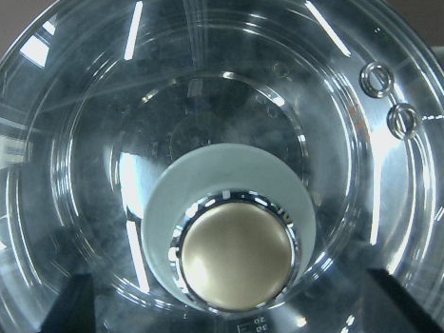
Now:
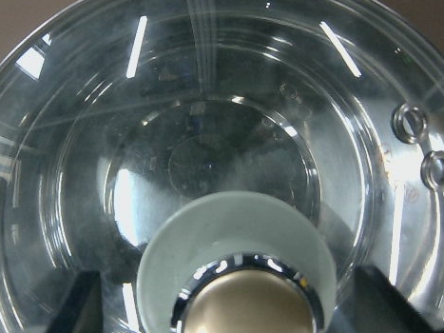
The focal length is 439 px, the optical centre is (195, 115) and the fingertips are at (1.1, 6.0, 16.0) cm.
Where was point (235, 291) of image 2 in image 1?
[223, 220]
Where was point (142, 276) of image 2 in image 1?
[145, 223]
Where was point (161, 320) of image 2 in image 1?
[162, 258]
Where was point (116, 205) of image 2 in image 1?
[121, 177]
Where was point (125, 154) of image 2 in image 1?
[128, 130]
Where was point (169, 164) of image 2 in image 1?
[168, 138]
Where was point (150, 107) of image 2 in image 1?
[149, 86]
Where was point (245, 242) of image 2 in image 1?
[232, 186]
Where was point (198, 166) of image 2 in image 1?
[195, 138]
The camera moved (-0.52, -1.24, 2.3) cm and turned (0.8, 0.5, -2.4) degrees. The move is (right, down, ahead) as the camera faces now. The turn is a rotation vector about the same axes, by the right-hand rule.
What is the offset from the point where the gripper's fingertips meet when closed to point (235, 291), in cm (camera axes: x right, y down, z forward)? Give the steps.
Match in image 1: (223, 220)
Lens distortion: small
Without the rotation = (223, 220) rotated by (-0.8, -0.5, 2.4) degrees = (215, 227)
Parallax in y = 227 − 291 = -64 px
Pixels from centre = 227 − 115 = 112 px
Depth = (focal length × move down − pixels from centre × move ahead) / parallax = (439 × (-1.24) − 112 × 2.3) / (-64) = (-544.36 − 257.6) / (-64) = -801.96 / (-64) = 12.5 cm
Right of the camera = (x − centre x) × depth / focal length = (235 − 195) × 12.5 / 439 = 1.1 cm
Down from the camera = (y − centre y) × depth / focal length = (291 − 115) × 12.5 / 439 = 5.0 cm
Offset = (right, down, depth) − fingertips = (1.1, 5.0, 12.5) − (1.1, 6.0, 16.0) = (0.0, -1.0, -3.5) cm
Is that point where the fingertips would close? maybe
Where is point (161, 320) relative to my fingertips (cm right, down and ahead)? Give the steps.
Match in image 1: (162, 258)
Lens distortion: small
Without the rotation = (162, 258) rotated by (-0.8, -0.5, 2.4) degrees = (152, 263)
Parallax in y = 263 − 320 = -57 px
Pixels from centre = 263 − 115 = 148 px
Depth = (focal length × move down − pixels from centre × move ahead) / parallax = (439 × (-1.24) − 148 × 2.3) / (-57) = (-544.36 − 340.4) / (-57) = -884.76 / (-57) = 15.5 cm
Right of the camera = (x − centre x) × depth / focal length = (161 − 195) × 15.5 / 439 = -1.2 cm
Down from the camera = (y − centre y) × depth / focal length = (320 − 115) × 15.5 / 439 = 7.2 cm
Offset = (right, down, depth) − fingertips = (-1.2, 7.2, 15.5) − (1.1, 6.0, 16.0) = (-2.3, 1.2, -0.5) cm
Is that point where the fingertips would close? maybe
